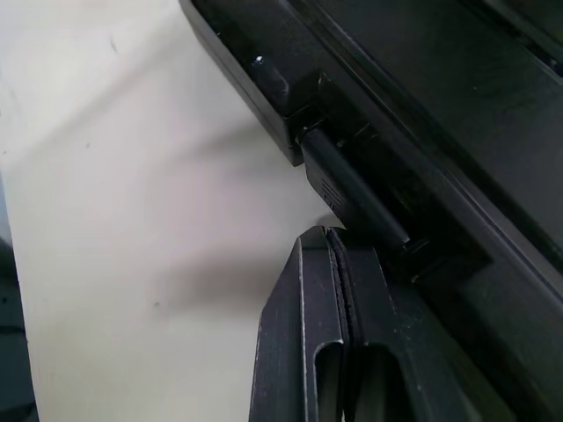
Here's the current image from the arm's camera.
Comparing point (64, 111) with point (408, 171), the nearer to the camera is point (408, 171).
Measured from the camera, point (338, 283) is 2.6 inches away.
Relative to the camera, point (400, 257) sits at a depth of 2.8 inches.
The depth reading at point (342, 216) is 3.4 inches.
